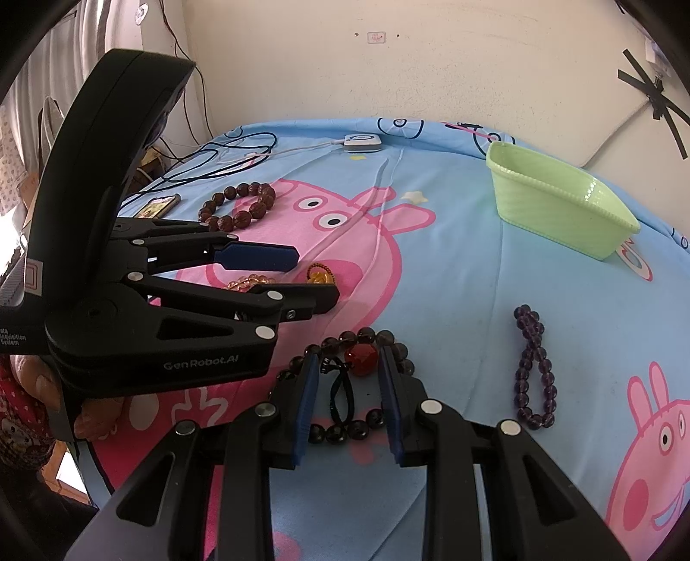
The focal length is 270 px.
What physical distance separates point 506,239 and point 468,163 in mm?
193

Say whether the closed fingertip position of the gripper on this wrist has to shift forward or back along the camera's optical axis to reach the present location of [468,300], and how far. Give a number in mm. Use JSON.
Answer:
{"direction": "forward", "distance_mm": 22}

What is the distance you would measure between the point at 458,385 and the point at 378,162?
0.309 meters

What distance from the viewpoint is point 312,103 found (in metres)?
0.443

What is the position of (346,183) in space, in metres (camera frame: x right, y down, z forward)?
(-0.001, -0.126, 0.282)

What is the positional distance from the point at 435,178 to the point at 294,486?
0.319 meters

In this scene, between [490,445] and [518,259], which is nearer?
[490,445]

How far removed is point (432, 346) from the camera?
0.133 m

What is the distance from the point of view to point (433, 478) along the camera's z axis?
5.2 centimetres

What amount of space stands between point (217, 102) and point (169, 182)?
346mm

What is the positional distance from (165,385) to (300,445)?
4.7cm

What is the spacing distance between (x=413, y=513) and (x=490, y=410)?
0.060m

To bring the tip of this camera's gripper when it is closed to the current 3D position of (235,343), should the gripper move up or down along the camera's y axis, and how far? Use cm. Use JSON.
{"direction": "up", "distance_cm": 2.1}

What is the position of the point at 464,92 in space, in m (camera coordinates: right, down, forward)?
(0.190, -0.327, 0.304)

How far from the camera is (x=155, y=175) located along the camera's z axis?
0.557m

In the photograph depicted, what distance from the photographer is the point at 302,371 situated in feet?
0.317

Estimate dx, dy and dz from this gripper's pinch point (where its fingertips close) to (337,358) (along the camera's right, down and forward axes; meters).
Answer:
(-0.006, -0.004, 0.001)

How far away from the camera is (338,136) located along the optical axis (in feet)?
1.415

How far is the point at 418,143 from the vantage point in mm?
370

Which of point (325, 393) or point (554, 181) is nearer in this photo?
point (325, 393)

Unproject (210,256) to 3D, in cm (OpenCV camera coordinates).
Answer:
(-8.4, -2.3, 14.6)

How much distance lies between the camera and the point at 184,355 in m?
0.067

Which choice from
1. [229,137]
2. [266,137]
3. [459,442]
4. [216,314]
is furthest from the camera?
[229,137]

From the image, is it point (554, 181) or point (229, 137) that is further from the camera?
point (229, 137)

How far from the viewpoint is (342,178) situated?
0.955 feet

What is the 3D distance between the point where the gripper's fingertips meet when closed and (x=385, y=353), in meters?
0.024

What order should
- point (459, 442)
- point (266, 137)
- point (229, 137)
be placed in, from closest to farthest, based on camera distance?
point (459, 442) → point (266, 137) → point (229, 137)
